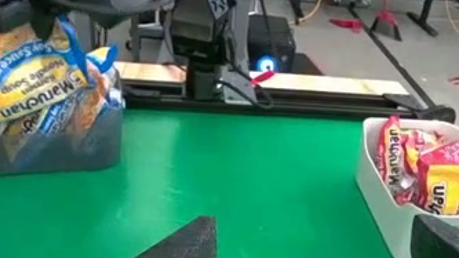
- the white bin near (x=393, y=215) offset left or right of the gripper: 0.10 m to the right
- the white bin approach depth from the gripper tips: 0.33 m
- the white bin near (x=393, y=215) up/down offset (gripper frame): 0.16 m down
